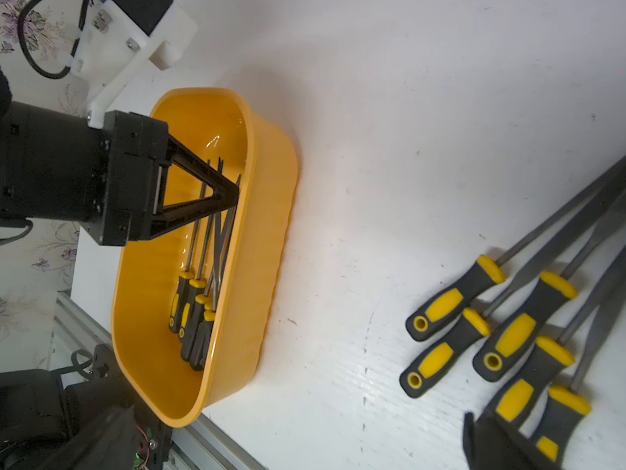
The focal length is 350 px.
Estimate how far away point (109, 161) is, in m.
0.182
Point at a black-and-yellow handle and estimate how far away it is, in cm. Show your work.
Location: (444, 307)
Edge pixels: (409, 333), (497, 264)
Apparent size = √((497 − 409)² + (333 − 264)²) = 112 px
Real size ≈ 6.0 cm
Distance from the camera = focal length × real size ÷ apparent size = 350 × 6.0 ÷ 112 = 18.8 cm
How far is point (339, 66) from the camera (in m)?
0.275
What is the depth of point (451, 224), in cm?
21.2
